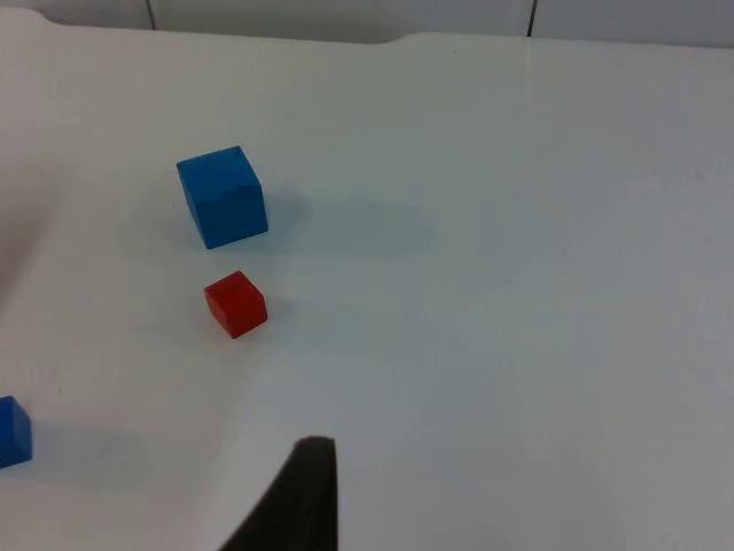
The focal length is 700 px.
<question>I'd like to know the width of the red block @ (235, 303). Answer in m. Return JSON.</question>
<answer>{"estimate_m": 0.036}</answer>
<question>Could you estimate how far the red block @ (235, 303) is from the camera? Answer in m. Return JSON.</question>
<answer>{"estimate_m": 0.460}</answer>
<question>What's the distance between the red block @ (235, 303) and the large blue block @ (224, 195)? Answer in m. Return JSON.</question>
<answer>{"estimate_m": 0.084}</answer>
